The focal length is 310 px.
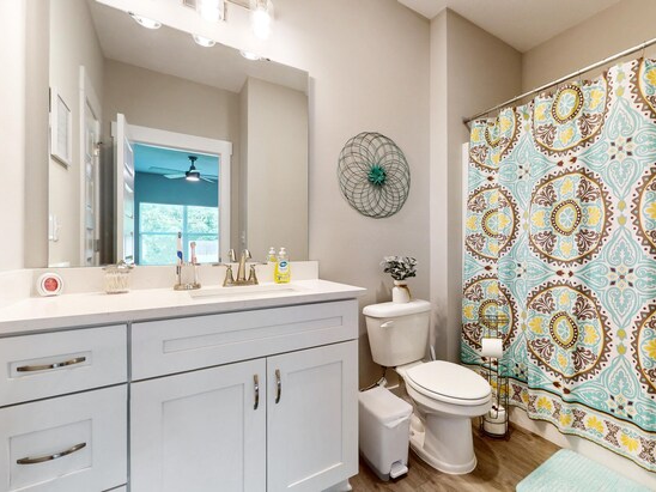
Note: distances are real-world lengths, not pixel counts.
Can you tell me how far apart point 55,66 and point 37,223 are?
607 mm

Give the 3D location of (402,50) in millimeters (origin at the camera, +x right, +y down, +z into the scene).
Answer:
(511, -1322, 2081)

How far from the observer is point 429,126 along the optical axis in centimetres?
220

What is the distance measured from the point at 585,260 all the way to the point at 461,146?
106 centimetres

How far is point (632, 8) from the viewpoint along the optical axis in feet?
6.13

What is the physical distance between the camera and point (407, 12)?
210 centimetres

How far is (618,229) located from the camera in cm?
140

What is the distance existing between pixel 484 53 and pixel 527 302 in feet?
5.97

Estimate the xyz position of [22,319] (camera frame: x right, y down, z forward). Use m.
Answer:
(-0.77, 0.18, 0.81)

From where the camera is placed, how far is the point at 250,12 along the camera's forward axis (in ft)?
5.21

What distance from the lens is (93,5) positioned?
4.29ft

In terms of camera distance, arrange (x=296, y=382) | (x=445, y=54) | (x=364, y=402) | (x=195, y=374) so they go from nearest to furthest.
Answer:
1. (x=195, y=374)
2. (x=296, y=382)
3. (x=364, y=402)
4. (x=445, y=54)

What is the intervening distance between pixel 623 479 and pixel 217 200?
2.30 meters

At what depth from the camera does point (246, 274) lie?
5.08ft

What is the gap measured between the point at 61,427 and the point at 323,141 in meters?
1.59

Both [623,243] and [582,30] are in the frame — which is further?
[582,30]

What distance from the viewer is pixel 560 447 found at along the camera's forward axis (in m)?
1.64

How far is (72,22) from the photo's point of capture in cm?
127

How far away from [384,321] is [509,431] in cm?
102

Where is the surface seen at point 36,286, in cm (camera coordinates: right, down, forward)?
(-106, 15, 117)

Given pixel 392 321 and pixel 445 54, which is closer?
pixel 392 321

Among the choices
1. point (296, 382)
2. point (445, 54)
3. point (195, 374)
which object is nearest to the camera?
point (195, 374)

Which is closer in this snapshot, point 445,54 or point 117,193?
point 117,193
